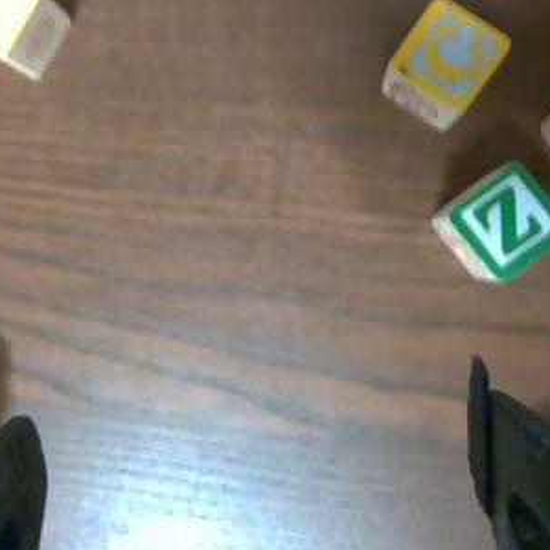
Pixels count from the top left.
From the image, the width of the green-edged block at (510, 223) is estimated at 3 cm.
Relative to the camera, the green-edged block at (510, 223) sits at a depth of 20 cm.
